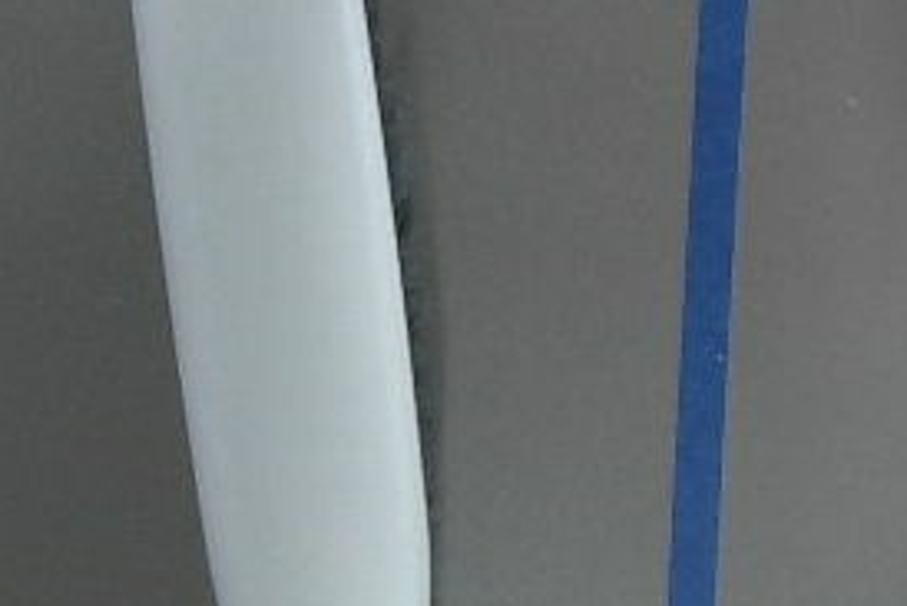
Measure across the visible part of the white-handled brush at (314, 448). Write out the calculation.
Real span ≈ 4.2 cm
Opposite edges: (196, 465), (416, 434)
Span in pixels = √((416 - 196)² + (465 - 434)²) = 222 px
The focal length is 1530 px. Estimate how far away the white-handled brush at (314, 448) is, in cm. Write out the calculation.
Depth = focal length × real span / span in pixels = 1530 × 4.2 / 222 = 28.9 cm
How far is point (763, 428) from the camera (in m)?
0.324
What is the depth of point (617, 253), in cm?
32.0
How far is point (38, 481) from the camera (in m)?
0.313
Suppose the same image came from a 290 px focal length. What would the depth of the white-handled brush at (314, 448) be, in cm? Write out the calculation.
Depth = focal length × real span / span in pixels = 290 × 4.2 / 222 = 5.5 cm
